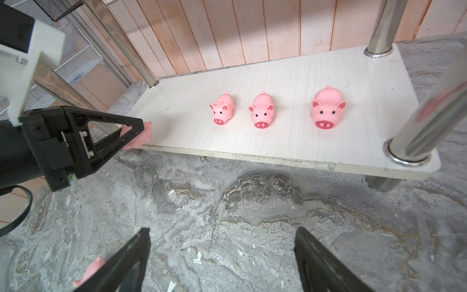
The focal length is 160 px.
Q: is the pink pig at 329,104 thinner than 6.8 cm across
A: yep
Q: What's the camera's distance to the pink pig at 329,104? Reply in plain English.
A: 18.5 cm from the camera.
